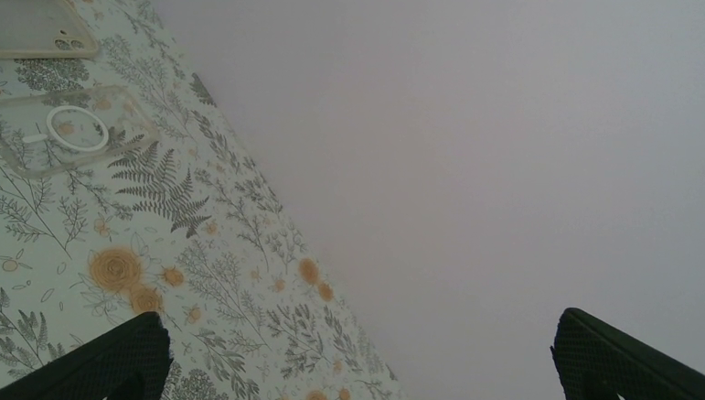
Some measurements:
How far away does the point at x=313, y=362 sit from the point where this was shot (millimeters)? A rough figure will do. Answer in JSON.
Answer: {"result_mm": 505}
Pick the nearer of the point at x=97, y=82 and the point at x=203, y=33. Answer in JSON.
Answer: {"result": "point at x=97, y=82"}
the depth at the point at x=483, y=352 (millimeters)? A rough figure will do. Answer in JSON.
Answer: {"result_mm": 550}
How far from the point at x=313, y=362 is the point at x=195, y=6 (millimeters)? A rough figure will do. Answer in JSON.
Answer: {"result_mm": 514}
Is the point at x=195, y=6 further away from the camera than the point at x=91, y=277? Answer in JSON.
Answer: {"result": true}
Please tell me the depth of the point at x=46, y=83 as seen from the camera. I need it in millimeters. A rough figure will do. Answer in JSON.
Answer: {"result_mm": 398}
